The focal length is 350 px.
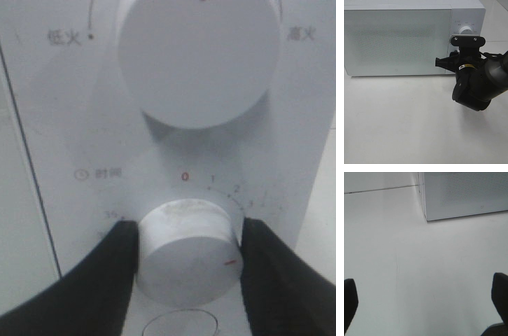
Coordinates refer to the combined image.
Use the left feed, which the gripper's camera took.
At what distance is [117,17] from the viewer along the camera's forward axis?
0.08 metres

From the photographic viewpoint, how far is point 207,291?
0.12 meters

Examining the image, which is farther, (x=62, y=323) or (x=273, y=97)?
(x=273, y=97)

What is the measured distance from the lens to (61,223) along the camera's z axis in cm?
12.4

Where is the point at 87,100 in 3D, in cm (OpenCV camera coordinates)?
(-2.2, -1.9, 9.8)

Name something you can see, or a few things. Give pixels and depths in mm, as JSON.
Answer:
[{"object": "timer knob", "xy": [186, 242], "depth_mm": 110}]

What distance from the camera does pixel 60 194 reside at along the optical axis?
11.6 centimetres

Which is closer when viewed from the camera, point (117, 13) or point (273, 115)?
point (117, 13)

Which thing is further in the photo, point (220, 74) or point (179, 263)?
point (179, 263)

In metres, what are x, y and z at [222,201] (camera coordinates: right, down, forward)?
(0.019, 0.012, 0.124)

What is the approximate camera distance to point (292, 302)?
71 mm

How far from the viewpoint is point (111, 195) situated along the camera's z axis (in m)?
0.12

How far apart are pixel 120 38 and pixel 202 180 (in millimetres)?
58

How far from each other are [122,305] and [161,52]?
0.221 ft

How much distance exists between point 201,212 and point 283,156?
0.03 metres

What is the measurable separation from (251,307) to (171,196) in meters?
0.04

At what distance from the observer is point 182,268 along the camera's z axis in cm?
11.6

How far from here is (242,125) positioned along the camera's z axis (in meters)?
0.11
